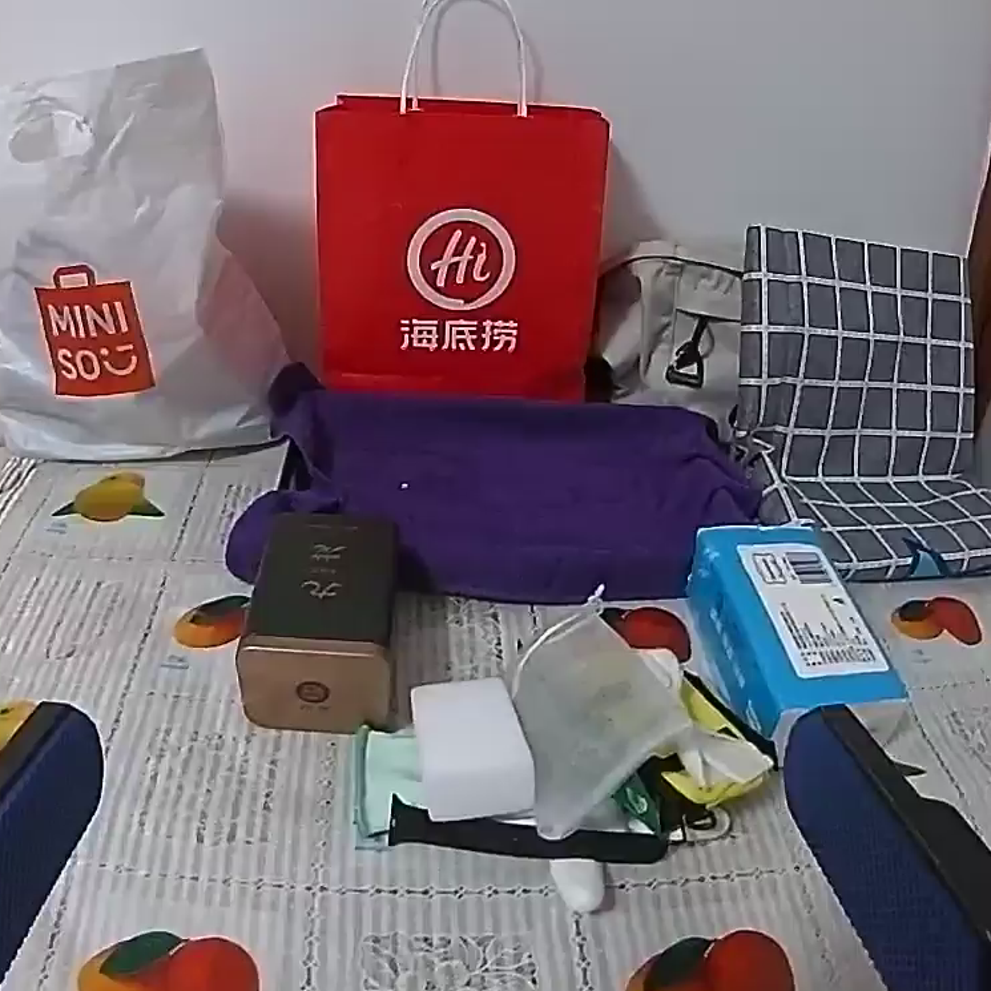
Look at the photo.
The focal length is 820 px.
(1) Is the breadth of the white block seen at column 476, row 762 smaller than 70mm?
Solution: Yes
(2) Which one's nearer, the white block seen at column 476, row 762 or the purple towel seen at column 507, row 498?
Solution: white block
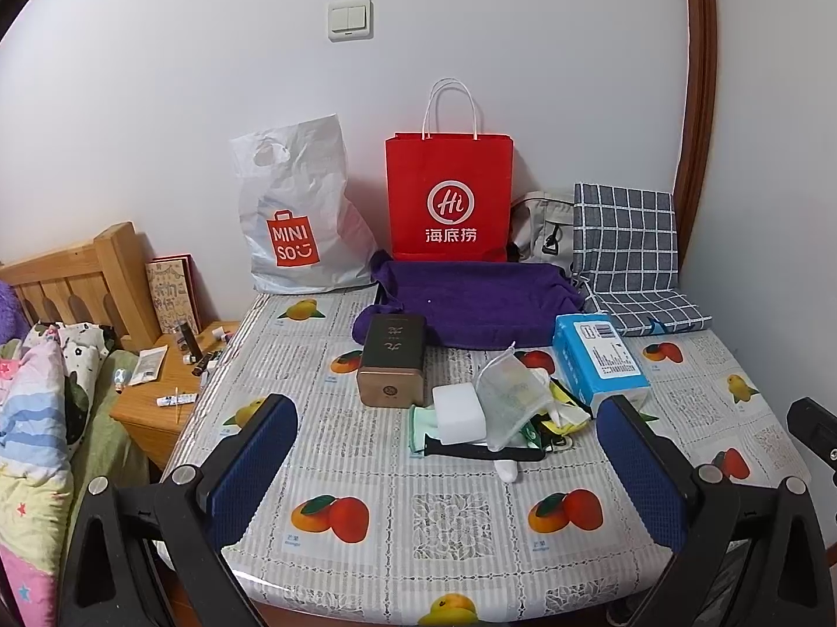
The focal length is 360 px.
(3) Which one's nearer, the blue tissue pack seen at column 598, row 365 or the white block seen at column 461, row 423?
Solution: white block
